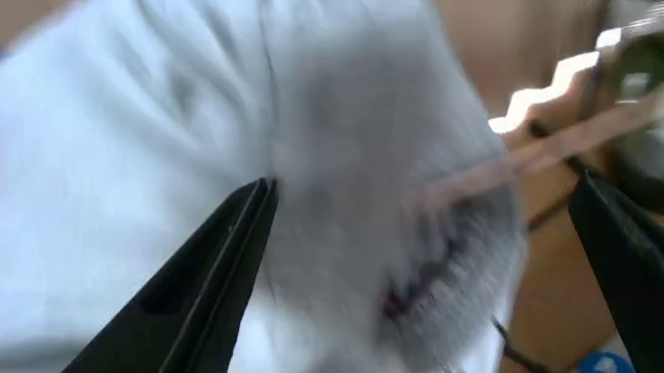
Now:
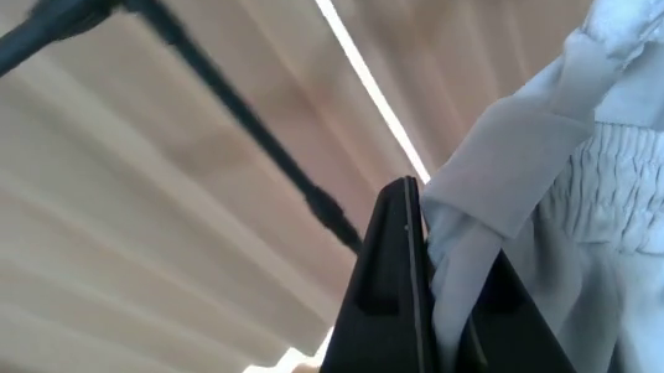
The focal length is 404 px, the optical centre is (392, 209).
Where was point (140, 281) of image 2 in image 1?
out of view
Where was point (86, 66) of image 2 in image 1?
out of view
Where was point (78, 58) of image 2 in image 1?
out of view
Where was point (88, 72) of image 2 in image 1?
out of view
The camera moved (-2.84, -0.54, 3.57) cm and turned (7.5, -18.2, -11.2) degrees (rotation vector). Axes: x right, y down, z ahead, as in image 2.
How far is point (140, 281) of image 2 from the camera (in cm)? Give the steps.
Same point in image 1: out of view, so can't triangulate
Depth by eye ≈ 83.6 cm
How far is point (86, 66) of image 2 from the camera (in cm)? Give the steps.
Same point in image 1: out of view, so can't triangulate
Depth by eye ≈ 52.1 cm
